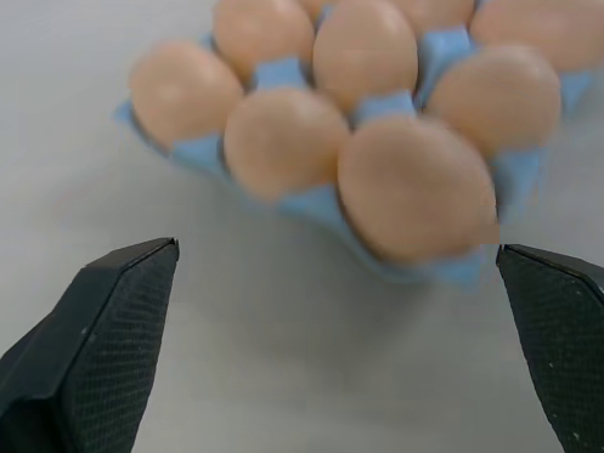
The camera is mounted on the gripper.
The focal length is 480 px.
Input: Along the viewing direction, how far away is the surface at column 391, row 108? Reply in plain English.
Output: The surface at column 391, row 108 sits 15.9 centimeters from the camera.
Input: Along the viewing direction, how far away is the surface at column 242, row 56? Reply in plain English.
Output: The surface at column 242, row 56 sits 17.7 centimeters from the camera.
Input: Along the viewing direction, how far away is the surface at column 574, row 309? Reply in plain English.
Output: The surface at column 574, row 309 sits 7.5 centimeters from the camera.
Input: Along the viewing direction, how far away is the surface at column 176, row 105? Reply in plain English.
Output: The surface at column 176, row 105 sits 16.2 centimeters from the camera.
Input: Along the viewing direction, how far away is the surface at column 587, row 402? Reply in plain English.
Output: The surface at column 587, row 402 sits 7.1 centimeters from the camera.
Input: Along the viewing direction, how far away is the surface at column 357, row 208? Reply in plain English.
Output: The surface at column 357, row 208 sits 13.2 centimeters from the camera.
